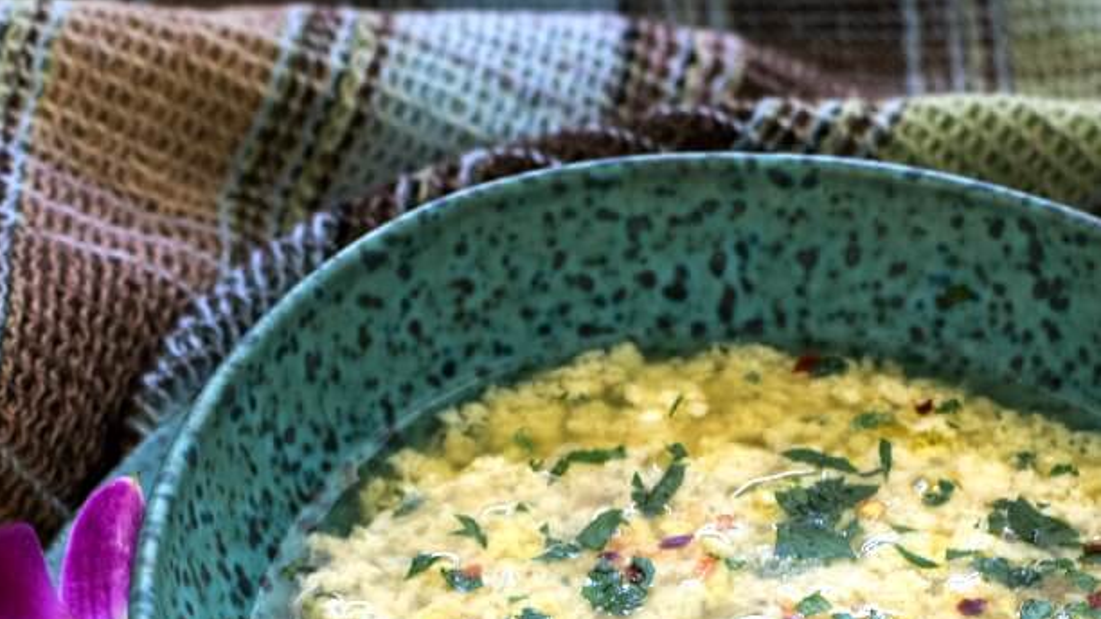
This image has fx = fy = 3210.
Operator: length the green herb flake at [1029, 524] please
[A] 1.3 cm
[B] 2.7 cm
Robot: A
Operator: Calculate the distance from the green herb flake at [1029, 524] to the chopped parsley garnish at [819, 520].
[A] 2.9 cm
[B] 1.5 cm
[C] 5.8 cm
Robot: A
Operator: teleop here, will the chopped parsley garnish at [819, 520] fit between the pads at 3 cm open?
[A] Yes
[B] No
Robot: A
